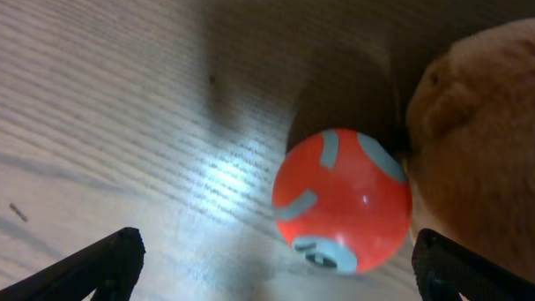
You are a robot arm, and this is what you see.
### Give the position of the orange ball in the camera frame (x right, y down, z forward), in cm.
(2.4, 1.6, 10.2)

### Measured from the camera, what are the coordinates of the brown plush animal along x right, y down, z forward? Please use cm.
(6.0, 0.7, 8.2)

